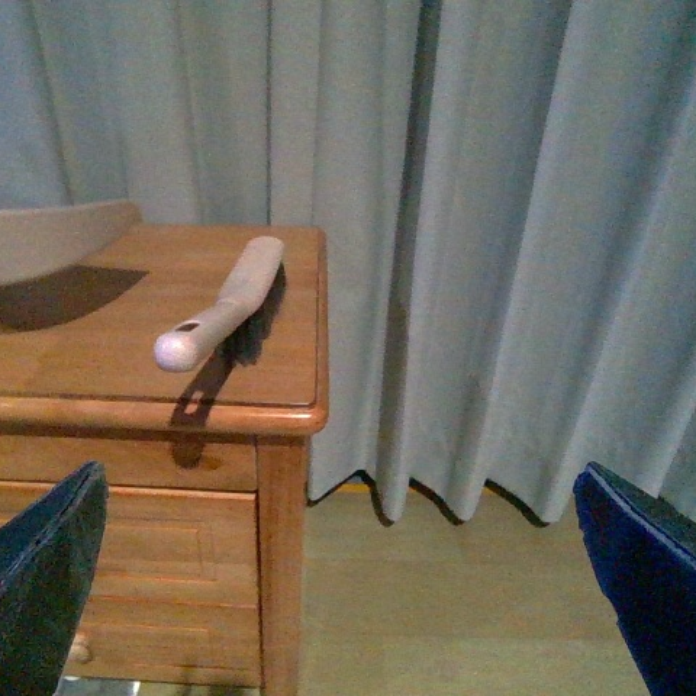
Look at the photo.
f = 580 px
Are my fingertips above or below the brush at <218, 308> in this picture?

below

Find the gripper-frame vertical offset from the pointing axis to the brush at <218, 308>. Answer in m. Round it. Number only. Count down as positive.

0.10

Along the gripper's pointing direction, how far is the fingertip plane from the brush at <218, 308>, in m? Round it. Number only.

0.29

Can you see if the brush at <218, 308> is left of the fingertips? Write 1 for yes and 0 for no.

1

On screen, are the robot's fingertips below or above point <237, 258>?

below

